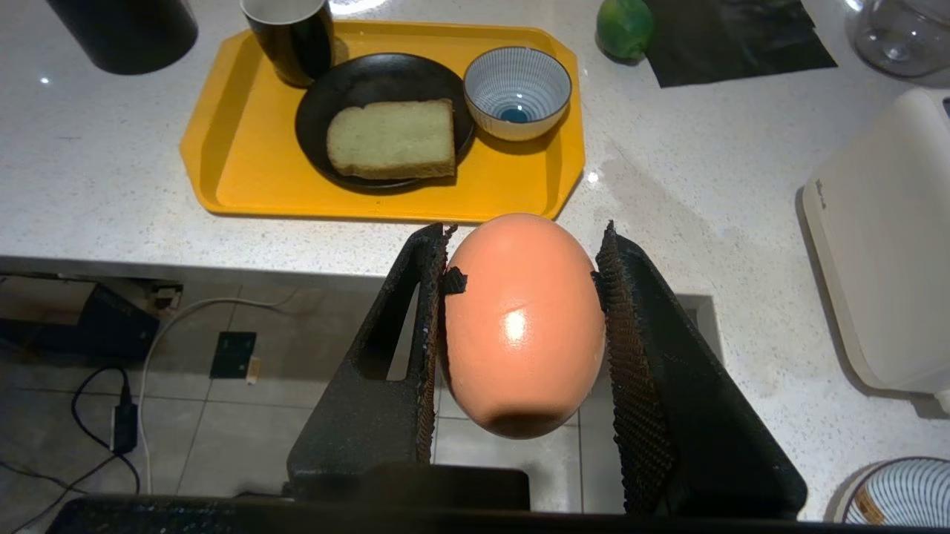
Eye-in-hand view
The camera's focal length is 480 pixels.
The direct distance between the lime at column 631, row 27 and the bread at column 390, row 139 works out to 32.4 centimetres.
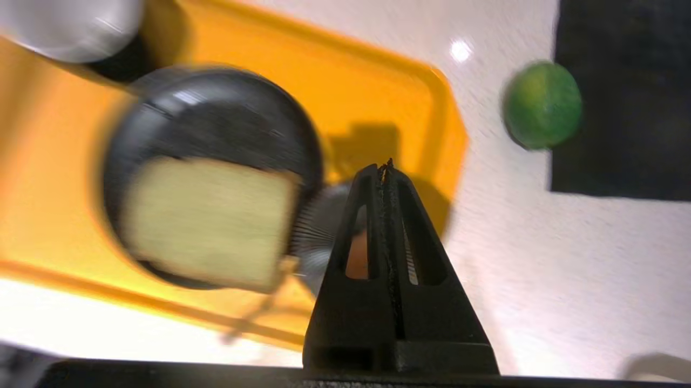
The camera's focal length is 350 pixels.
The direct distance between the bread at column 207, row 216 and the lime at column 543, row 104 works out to 31.4 centimetres.
